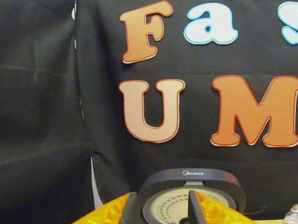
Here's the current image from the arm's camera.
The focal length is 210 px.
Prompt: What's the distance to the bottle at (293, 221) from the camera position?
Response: approx. 47.0 centimetres

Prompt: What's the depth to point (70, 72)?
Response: approx. 107.0 centimetres

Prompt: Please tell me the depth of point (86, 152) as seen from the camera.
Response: approx. 108.6 centimetres

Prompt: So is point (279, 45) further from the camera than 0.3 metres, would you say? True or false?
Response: true

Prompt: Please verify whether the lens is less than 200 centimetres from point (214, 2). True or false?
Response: true

